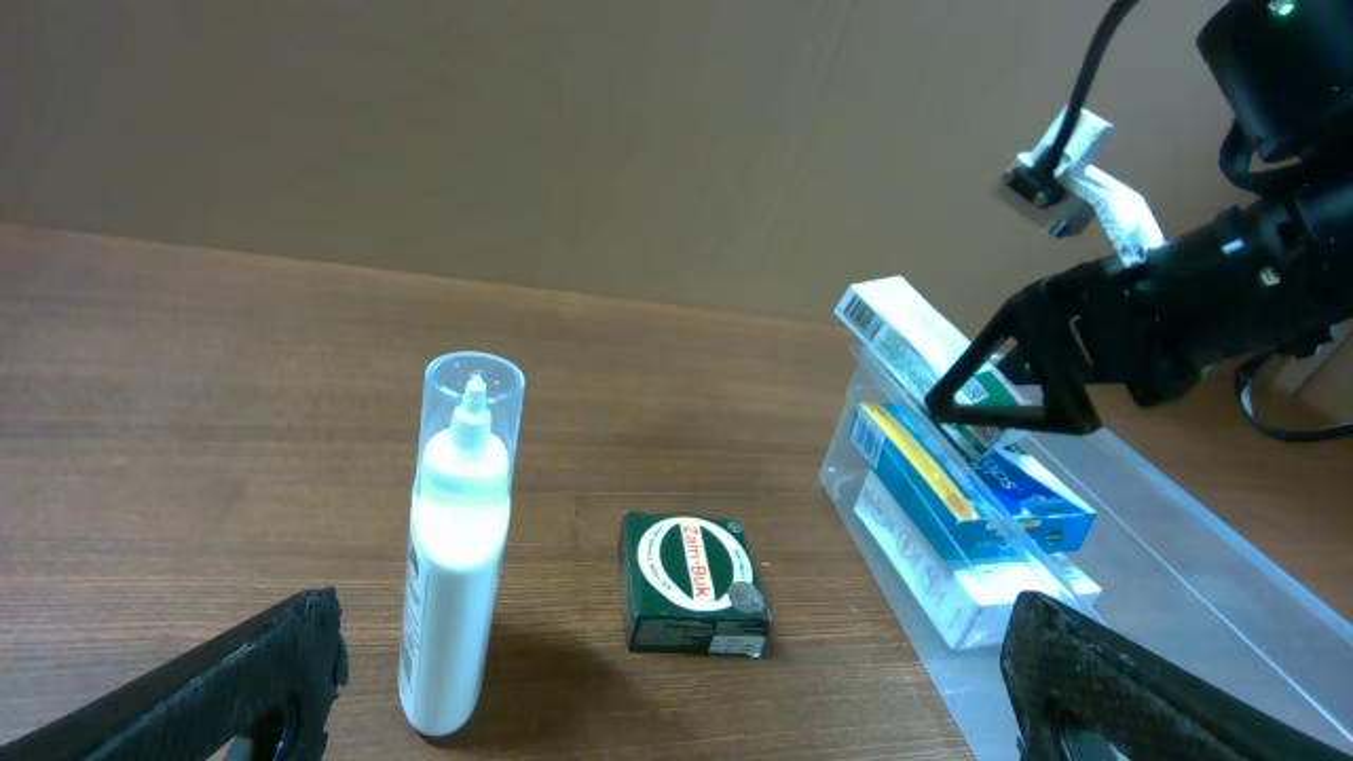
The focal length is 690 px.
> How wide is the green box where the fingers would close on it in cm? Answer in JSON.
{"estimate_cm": 6.3}
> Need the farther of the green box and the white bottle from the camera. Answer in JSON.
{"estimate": "green box"}
